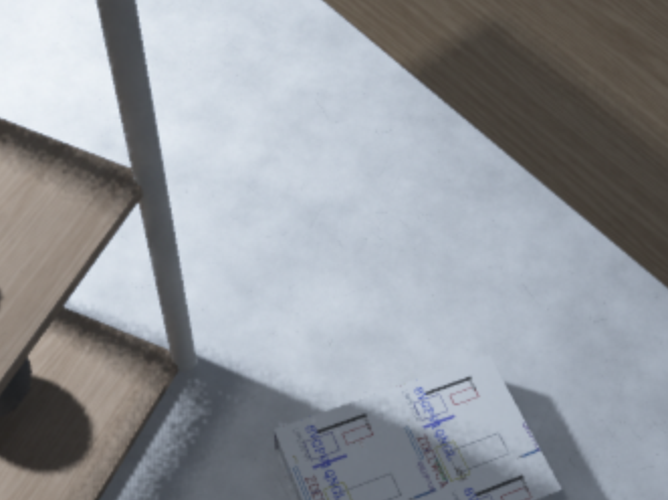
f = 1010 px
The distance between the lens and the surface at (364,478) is 744 millimetres.
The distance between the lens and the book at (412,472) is 748 millimetres.
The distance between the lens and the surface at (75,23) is 1060 millimetres.
